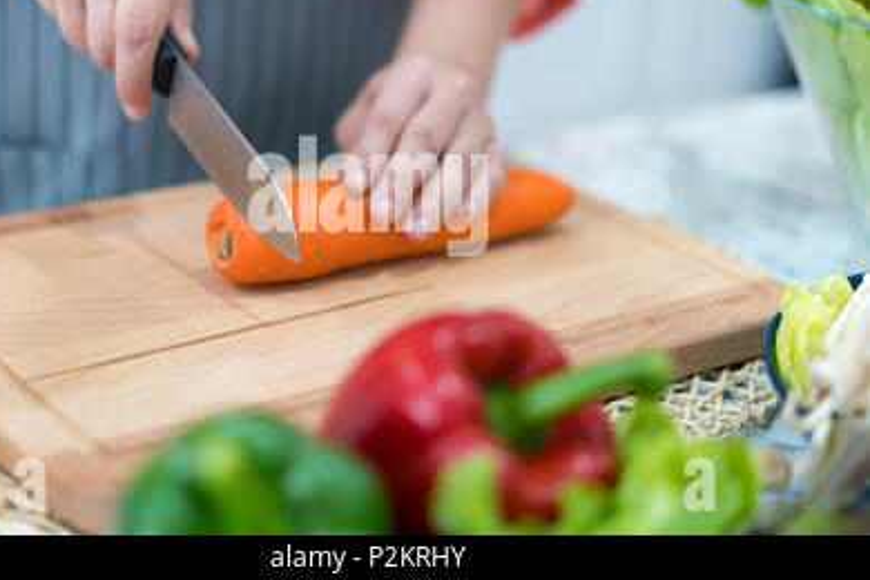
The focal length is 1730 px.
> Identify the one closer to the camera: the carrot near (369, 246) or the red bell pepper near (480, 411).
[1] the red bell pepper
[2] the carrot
1
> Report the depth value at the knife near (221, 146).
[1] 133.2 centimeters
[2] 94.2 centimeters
2
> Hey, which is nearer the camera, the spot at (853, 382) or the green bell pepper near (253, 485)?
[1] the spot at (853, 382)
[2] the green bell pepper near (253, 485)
2
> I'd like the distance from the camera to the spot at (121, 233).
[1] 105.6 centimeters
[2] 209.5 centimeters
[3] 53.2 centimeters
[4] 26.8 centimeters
1
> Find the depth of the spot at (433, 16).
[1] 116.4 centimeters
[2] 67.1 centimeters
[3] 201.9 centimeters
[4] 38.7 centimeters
1
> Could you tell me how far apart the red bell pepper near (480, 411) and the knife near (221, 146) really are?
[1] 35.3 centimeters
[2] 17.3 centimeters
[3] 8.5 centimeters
1
